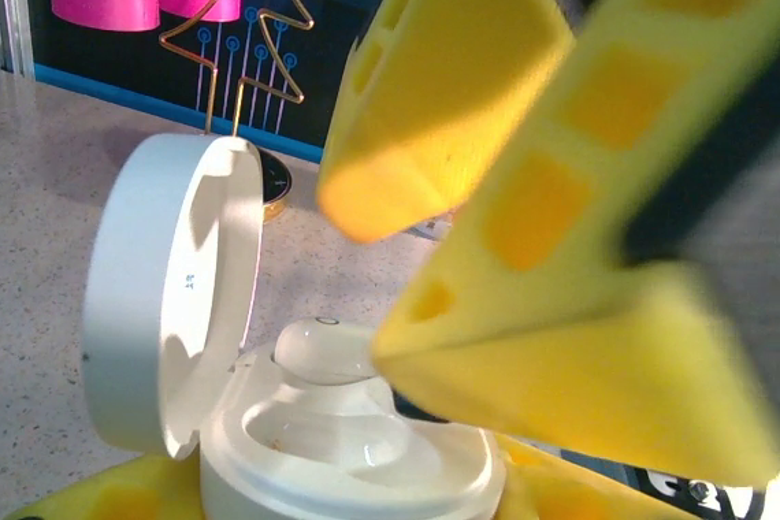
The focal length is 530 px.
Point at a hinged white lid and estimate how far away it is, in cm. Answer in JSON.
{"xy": [175, 251], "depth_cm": 5.2}
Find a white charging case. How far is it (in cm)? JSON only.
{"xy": [340, 497], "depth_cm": 5.4}
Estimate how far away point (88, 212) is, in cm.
46.2
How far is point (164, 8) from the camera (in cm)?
49.6
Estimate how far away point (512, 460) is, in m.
0.07
